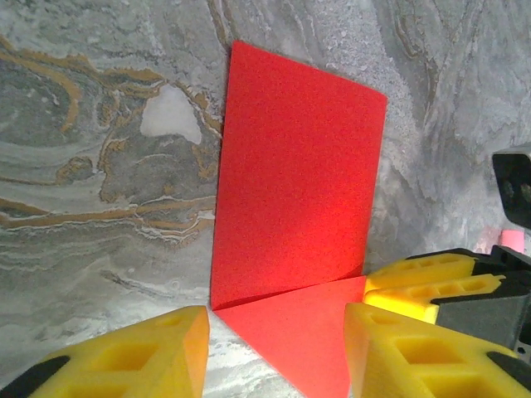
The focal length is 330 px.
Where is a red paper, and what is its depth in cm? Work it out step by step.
Pixel: (304, 126)
Edge pixels: (278, 335), (310, 67)
Apparent size = sqrt((310 - 278)^2 + (335 - 67)^2) = 270 px
Physical size ≈ 12.5 cm
Distance = focal length * physical size / apparent size = 330 * 12.5 / 270 = 15.3 cm
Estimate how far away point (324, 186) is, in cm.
16.3
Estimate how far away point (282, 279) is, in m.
0.151
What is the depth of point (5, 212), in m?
0.082
